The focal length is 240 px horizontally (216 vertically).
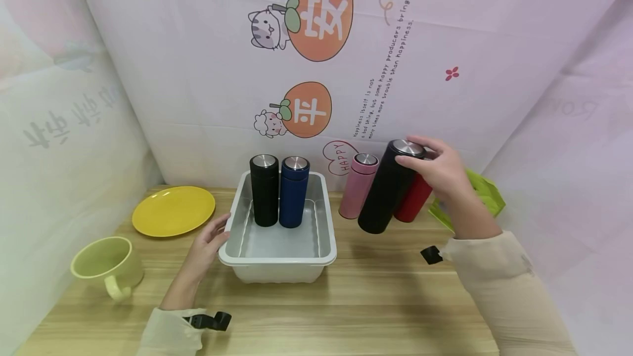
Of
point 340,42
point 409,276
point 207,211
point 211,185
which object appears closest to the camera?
point 340,42

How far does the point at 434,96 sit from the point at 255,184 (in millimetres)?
491

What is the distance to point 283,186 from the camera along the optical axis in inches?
21.72

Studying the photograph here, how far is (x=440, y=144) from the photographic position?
0.37 meters

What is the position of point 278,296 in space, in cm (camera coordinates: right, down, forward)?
(-6.7, 27.9, 49.6)

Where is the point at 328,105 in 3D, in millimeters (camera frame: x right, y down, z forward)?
(44, -198, 583)

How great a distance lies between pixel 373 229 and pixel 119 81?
2.278ft

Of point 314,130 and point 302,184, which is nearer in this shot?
point 302,184

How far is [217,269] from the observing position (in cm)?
54.0

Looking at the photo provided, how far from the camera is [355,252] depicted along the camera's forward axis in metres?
0.60

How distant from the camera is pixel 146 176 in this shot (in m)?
0.70

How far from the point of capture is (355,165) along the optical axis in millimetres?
579

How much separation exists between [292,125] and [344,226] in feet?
1.13

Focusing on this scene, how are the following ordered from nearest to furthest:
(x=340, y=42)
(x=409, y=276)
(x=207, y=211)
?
1. (x=340, y=42)
2. (x=409, y=276)
3. (x=207, y=211)

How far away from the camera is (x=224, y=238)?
1.393ft

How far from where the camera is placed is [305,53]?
0.49 meters

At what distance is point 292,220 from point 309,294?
8.03 inches

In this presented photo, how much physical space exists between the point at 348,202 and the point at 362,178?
3.97 inches

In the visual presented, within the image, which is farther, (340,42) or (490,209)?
(490,209)

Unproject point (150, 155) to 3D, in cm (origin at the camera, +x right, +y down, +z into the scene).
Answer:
(-46.2, -7.1, 68.1)

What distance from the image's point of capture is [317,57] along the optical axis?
19.66 inches

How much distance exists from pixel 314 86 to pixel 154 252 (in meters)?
0.58
